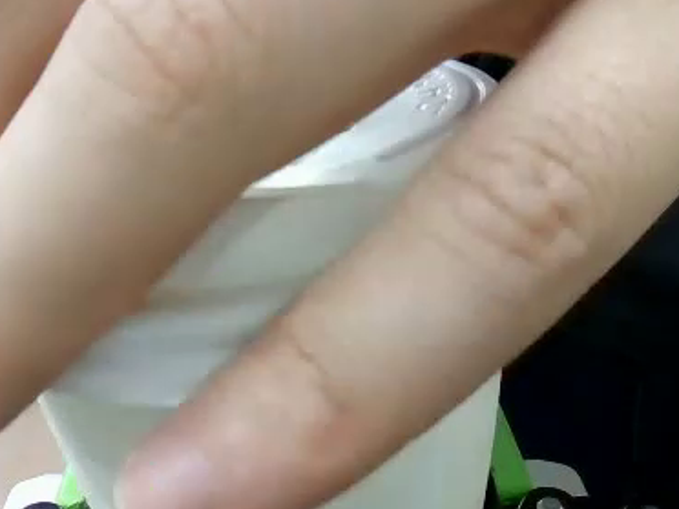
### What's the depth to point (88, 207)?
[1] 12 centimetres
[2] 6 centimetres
[2]

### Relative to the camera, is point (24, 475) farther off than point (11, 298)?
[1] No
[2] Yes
[2]

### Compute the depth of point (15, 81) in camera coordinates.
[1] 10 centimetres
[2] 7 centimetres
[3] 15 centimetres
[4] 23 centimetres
[2]

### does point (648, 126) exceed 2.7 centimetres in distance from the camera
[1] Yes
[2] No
[1]

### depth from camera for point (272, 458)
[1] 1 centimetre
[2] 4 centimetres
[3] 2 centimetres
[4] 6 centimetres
[4]

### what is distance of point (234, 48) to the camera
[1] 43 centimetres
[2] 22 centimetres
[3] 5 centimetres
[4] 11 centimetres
[3]

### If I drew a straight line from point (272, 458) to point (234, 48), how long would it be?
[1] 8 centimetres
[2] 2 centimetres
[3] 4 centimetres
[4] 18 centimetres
[3]

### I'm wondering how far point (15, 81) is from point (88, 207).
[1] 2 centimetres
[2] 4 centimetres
[1]

